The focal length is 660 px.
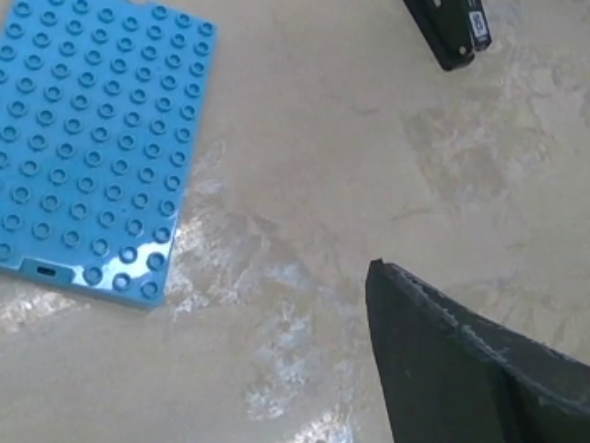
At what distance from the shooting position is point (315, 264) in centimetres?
42.5

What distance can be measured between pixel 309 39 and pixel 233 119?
9.7cm

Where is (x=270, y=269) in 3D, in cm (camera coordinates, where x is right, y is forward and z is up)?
(-1.6, 40.9, -2.9)

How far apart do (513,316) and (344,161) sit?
0.529ft

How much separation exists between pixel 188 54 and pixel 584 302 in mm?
345

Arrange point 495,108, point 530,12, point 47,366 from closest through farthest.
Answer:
point 47,366, point 495,108, point 530,12

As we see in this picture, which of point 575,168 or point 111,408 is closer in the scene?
point 111,408

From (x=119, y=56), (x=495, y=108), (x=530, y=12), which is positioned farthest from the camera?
(x=530, y=12)

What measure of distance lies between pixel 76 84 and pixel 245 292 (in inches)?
6.27

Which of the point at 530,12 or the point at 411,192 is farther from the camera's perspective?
the point at 530,12

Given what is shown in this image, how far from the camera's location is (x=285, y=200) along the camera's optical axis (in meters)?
0.43

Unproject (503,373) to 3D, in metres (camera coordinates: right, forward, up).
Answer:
(0.027, 0.090, -0.020)

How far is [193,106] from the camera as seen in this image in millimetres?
395

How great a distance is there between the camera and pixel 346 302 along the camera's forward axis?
42.7 cm

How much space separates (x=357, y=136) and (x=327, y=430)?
198mm

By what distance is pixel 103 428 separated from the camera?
0.34 meters

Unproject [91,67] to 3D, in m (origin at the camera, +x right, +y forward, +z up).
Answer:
(-0.121, 0.373, 0.091)

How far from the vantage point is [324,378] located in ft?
1.33

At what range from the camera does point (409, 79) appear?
50.9cm

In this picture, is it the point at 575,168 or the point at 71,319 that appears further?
the point at 575,168

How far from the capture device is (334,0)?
1.638 ft

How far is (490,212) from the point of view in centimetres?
50.4

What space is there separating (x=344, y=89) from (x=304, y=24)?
58 mm
